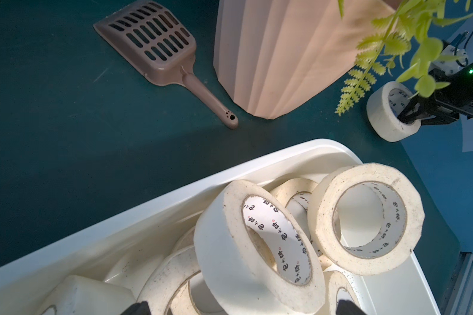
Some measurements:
How far must you still advance to be level with the top roll @ [383, 251]?
Answer: 0.103 m
Relative to my fingertips, how far to the side is the top roll @ [383, 251]?
Answer: 0.153 m right
